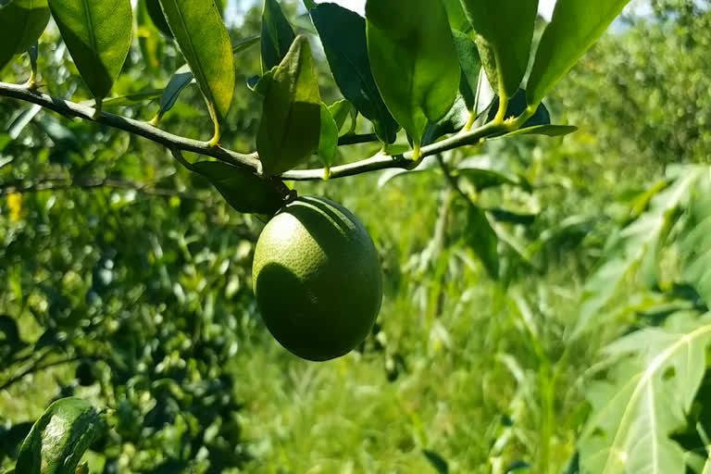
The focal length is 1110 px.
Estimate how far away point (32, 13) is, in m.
0.453
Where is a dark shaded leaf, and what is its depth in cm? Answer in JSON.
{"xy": [241, 188], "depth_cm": 44.6}
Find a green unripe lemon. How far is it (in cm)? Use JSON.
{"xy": [318, 279], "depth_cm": 44.8}
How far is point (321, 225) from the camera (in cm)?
45.7
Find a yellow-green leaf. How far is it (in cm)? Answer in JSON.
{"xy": [290, 112], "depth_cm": 41.0}
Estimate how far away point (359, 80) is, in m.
0.456
